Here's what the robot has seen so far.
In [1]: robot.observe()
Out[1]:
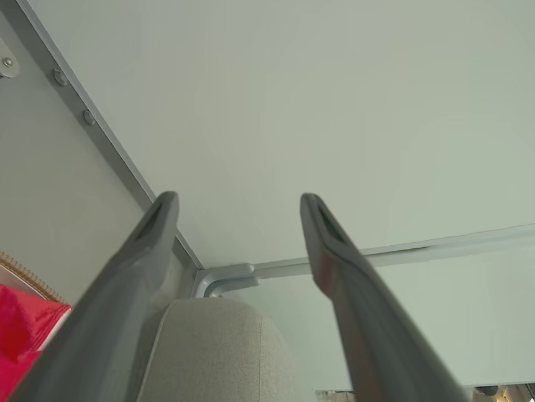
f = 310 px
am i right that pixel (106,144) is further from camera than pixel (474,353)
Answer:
no
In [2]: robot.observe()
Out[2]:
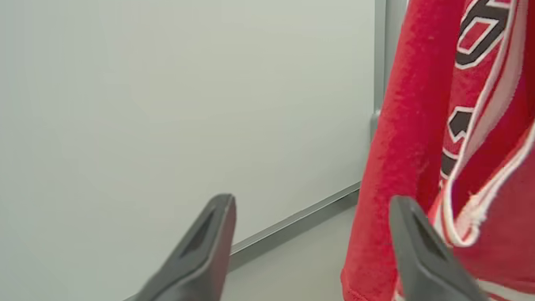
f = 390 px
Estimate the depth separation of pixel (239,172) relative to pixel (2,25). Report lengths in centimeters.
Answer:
24.0 centimeters
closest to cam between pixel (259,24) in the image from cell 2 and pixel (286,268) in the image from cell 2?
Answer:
pixel (259,24) in the image from cell 2
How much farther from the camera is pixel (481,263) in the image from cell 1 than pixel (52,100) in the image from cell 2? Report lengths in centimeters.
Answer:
38.4 centimeters
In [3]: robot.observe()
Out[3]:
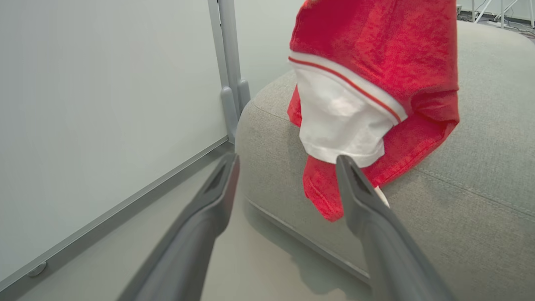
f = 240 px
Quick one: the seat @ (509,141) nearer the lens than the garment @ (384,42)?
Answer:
no
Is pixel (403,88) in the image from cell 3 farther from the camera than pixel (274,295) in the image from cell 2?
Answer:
no
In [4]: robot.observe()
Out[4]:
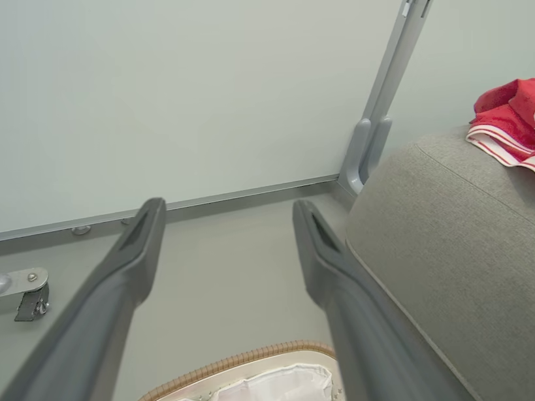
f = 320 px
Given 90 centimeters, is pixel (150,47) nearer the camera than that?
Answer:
yes
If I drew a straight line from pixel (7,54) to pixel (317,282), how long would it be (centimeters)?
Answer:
52.6 centimeters
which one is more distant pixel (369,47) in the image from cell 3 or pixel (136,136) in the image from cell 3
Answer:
pixel (136,136) in the image from cell 3
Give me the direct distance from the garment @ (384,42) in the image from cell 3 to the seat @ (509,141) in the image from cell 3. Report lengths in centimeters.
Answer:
23.1 centimeters
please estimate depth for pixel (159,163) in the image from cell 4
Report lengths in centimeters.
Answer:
61.1 centimeters
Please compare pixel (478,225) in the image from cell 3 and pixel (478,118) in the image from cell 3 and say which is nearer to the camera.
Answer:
pixel (478,225) in the image from cell 3
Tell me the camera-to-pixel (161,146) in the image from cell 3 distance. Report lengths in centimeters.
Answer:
63.0 centimeters
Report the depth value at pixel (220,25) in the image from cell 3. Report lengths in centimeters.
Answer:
64.1 centimeters
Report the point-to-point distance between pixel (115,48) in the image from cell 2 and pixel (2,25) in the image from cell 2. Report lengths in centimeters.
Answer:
12.0 centimeters
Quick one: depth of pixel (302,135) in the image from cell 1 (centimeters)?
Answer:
64.3 centimeters
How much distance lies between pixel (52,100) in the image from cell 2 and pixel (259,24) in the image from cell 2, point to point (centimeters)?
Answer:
31.0 centimeters
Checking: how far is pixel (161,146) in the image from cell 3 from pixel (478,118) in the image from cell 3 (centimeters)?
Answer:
65.0 centimeters
